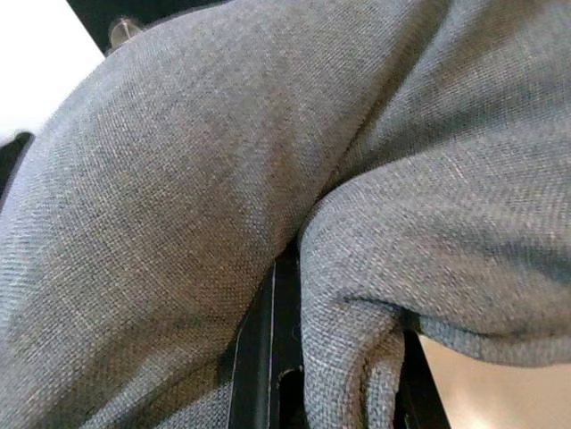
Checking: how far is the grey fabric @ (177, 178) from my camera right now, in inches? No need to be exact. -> Depth: 3 in.
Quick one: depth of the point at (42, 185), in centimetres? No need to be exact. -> Looks like 7 cm.
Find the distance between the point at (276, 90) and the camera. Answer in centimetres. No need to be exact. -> 8 cm, roughly.
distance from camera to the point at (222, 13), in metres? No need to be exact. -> Estimated at 0.09 m.
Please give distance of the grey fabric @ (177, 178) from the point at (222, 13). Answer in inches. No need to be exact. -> They're about 2 in apart.
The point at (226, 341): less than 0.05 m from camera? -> No
